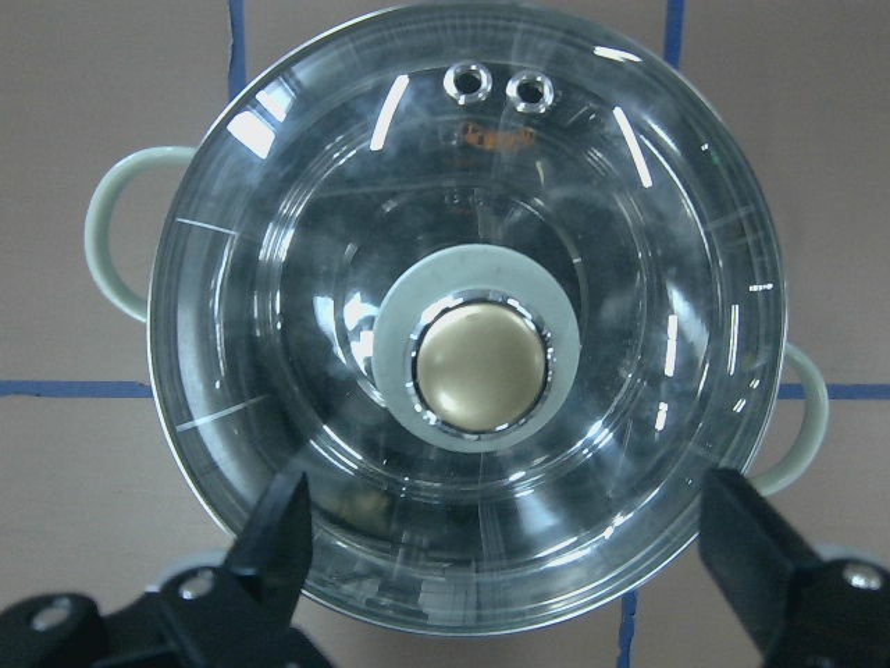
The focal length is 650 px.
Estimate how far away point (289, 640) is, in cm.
8.1
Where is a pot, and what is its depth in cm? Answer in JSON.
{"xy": [467, 279], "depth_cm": 20.2}
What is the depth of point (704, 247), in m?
0.25
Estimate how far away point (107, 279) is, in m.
0.25
